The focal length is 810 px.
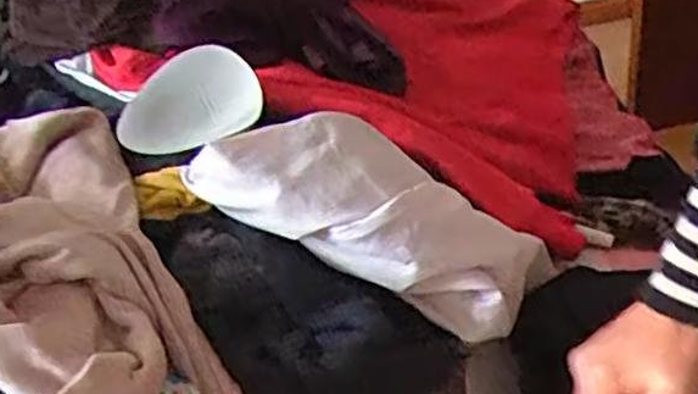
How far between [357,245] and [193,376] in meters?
0.148

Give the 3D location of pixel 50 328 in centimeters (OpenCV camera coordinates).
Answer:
(-19.3, 8.5, 52.5)

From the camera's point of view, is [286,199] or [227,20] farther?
[227,20]

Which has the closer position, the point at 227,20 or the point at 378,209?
the point at 378,209

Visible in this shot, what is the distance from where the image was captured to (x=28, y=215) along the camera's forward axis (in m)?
0.641

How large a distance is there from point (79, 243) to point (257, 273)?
0.131 meters

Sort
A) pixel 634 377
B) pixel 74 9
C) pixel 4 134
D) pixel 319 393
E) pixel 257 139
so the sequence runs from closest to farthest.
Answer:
1. pixel 634 377
2. pixel 319 393
3. pixel 257 139
4. pixel 4 134
5. pixel 74 9

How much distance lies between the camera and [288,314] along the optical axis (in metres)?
0.595

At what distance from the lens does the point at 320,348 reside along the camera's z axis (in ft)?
1.867

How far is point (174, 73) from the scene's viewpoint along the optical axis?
2.658ft

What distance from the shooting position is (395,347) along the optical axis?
0.577 meters

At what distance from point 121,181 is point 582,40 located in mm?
676

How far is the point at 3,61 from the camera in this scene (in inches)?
37.66

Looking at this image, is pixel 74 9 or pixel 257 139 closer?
pixel 257 139

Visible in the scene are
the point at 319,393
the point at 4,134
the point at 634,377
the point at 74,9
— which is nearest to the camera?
the point at 634,377

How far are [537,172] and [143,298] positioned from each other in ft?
1.510

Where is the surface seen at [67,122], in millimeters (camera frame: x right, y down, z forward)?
(-262, -69, 760)

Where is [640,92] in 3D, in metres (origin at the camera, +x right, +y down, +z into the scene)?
(0.673, -0.242, 1.854)

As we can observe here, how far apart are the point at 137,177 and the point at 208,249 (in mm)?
125

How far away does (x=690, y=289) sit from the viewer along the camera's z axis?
0.468 meters

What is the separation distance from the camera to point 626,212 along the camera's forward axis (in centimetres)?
83.2

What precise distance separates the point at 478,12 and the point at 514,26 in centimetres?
5.2

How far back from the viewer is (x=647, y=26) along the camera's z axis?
5.837 ft
